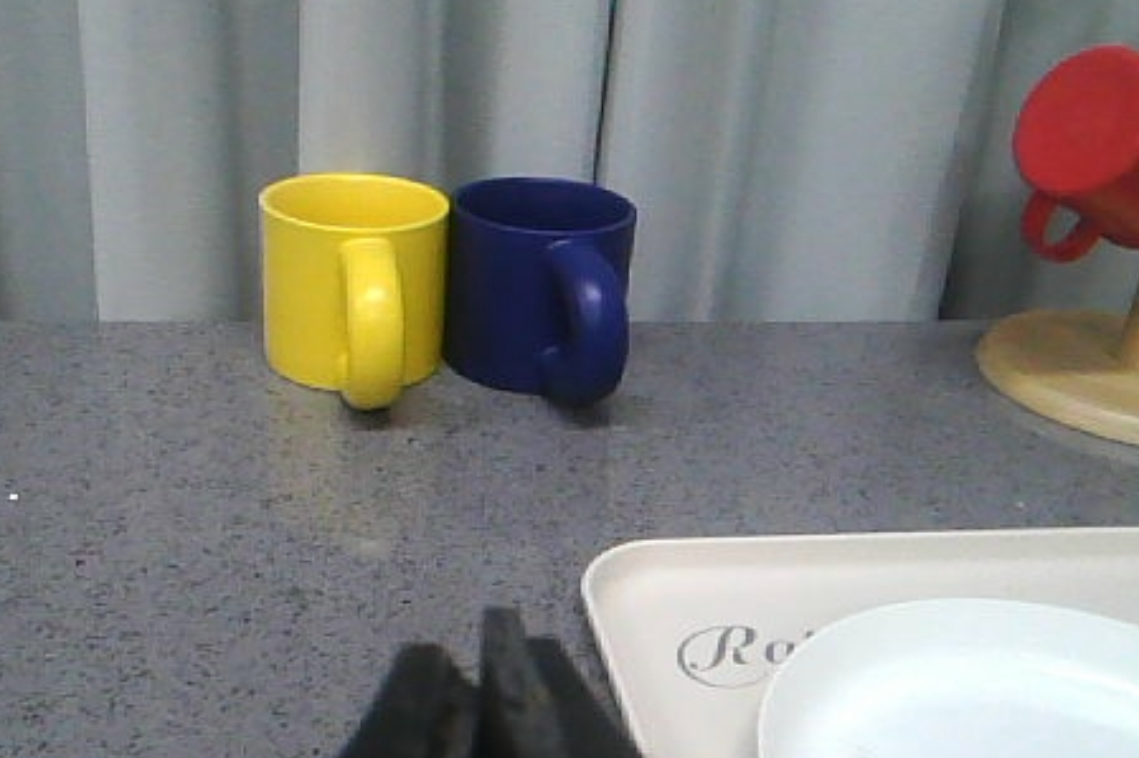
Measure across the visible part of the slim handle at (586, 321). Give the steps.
Real size ~ 7.2 cm
Opposite edges: (581, 405), (592, 246)
Size in the image = sqrt((592 - 581)**2 + (405 - 246)**2) = 159 px
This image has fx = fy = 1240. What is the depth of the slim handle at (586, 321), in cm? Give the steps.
Distance from the camera = focal length * real size / size in the image = 1240 * 7.2 / 159 = 56.2 cm
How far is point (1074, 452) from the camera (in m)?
0.558
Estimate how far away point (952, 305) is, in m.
0.717
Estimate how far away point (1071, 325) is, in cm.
66.6
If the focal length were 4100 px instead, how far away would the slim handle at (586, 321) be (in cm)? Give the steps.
Distance from the camera = focal length * real size / size in the image = 4100 * 7.2 / 159 = 185.7 cm
